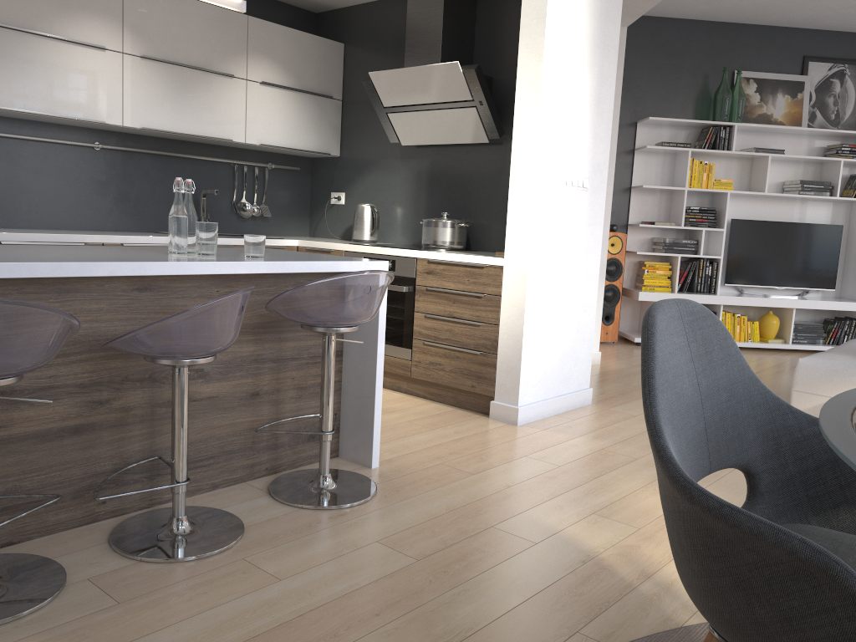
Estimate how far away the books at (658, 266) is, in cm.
696.9
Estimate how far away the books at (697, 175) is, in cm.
685.9
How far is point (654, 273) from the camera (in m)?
6.97
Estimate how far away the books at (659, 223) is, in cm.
688.1
